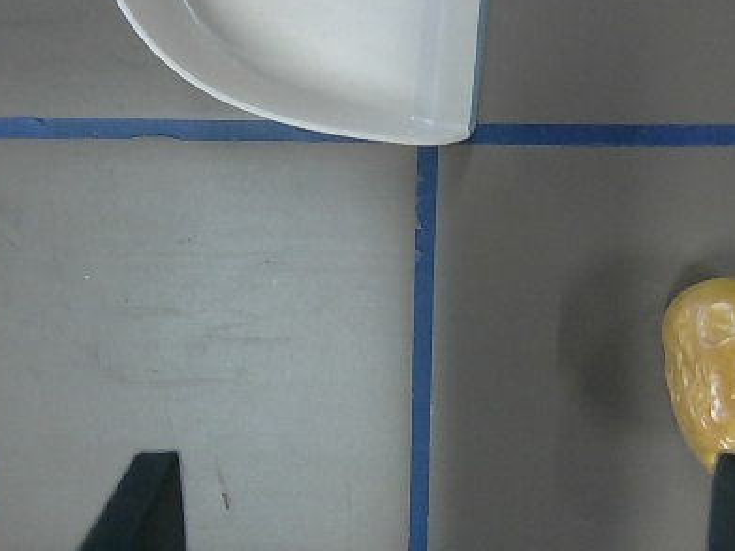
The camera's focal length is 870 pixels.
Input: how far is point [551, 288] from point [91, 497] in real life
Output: 26.0 cm
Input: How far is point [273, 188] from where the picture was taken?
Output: I'd estimate 43.4 cm.
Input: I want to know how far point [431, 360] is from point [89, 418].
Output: Close to 17.8 cm.
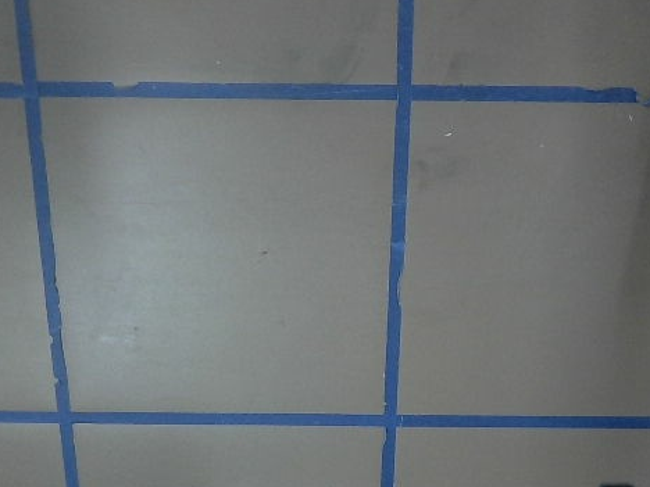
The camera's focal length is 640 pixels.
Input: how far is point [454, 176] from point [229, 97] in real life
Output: 16.0 cm
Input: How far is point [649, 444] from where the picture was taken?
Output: I'd estimate 47.7 cm.
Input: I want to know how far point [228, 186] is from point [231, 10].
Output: Close to 11.3 cm.
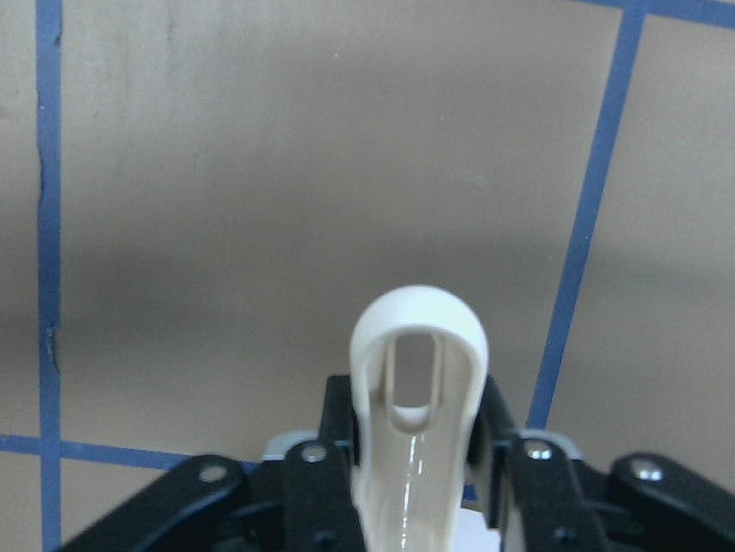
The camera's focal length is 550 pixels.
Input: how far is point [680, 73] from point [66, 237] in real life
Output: 28.3 cm
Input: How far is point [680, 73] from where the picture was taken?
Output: I'd estimate 23.9 cm.
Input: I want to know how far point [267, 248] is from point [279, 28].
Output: Close to 9.5 cm.
